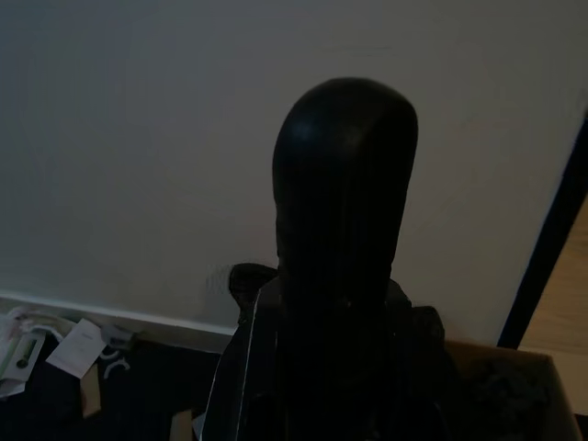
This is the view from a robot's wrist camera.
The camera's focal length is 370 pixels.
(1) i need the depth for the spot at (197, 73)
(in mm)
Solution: 356 mm
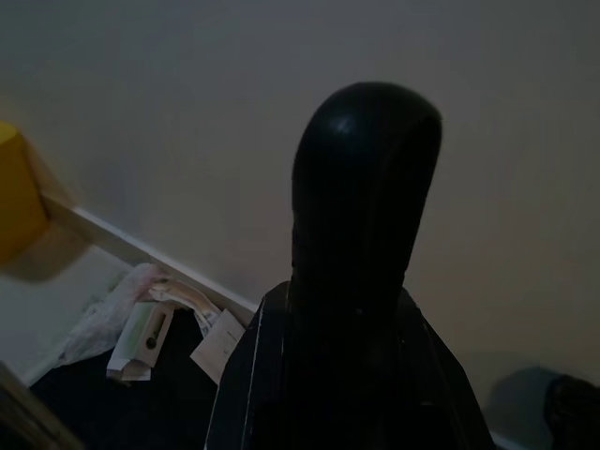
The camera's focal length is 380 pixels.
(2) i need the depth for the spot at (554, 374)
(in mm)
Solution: 359 mm
